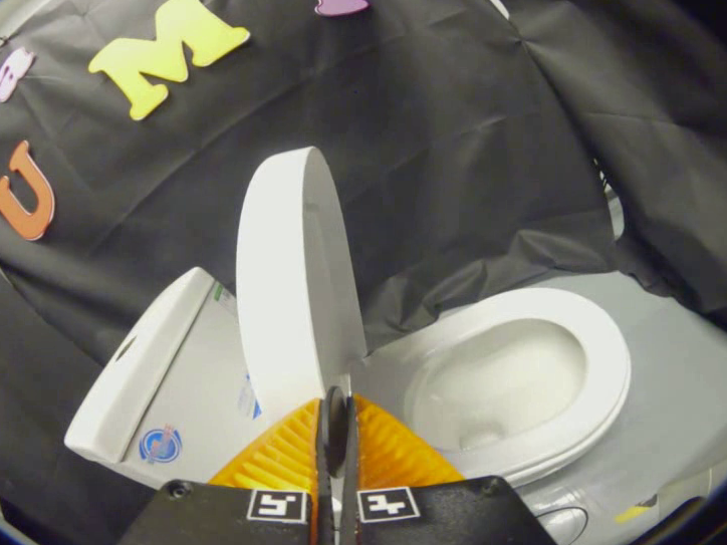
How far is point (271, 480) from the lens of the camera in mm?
74

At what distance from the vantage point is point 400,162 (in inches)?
35.83

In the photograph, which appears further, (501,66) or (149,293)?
(149,293)

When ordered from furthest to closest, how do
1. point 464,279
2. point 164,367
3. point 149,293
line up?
point 464,279
point 149,293
point 164,367

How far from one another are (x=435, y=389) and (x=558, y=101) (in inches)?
37.53

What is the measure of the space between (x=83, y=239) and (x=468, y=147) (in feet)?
4.174

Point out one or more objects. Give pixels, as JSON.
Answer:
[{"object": "raised toilet lid", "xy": [293, 279]}]

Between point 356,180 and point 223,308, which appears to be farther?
point 356,180

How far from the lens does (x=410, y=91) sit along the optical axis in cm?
78.7

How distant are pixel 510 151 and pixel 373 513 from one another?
1.053 m

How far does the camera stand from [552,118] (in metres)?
0.737

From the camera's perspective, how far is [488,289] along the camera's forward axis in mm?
1180

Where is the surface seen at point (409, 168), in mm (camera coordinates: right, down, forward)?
(142, -361, 927)

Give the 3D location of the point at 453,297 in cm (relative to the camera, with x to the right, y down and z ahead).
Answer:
(35.0, 11.1, 122.2)

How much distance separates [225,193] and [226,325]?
557mm

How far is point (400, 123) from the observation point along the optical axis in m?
0.842

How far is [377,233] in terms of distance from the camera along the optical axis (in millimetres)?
1032

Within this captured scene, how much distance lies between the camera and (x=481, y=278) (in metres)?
1.169
